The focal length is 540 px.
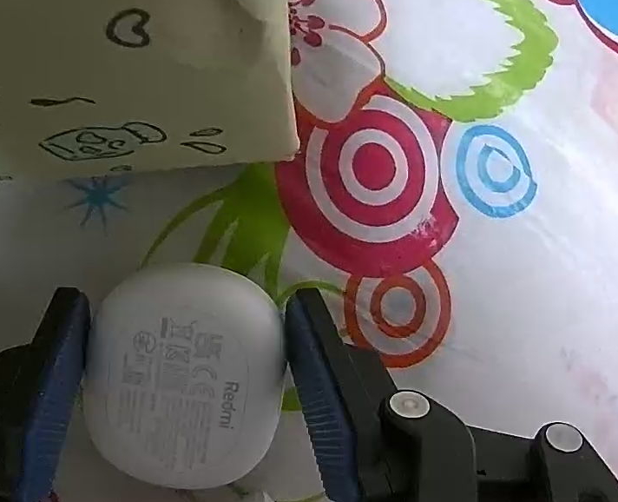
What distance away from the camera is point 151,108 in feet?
0.267

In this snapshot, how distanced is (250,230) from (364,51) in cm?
6.2

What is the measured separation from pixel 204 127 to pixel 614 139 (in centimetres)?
14.0

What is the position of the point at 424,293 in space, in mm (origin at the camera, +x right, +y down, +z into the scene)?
(32, 12, 145)

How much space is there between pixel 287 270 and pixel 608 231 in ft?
0.342

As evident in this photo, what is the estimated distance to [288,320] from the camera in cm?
11.5

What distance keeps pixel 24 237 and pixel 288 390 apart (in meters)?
0.084

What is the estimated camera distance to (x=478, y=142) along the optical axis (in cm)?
15.1

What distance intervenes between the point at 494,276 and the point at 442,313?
19 mm

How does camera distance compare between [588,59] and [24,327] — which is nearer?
[24,327]

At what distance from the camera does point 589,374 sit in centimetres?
15.0

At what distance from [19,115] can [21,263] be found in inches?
2.88

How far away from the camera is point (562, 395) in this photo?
0.148 metres

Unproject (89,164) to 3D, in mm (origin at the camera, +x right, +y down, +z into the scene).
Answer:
(-47, -18, 107)

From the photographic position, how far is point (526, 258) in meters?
0.150

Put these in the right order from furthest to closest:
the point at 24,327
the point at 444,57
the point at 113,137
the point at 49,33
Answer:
the point at 444,57 > the point at 24,327 > the point at 113,137 > the point at 49,33

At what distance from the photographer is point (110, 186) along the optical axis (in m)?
0.138

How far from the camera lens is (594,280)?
15.2 cm

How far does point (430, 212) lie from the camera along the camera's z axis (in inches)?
5.80

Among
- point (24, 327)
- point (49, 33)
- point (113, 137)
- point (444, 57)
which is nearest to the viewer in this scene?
point (49, 33)

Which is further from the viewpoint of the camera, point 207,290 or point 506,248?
point 506,248

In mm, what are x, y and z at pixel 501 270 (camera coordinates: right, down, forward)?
(56, 7, 148)
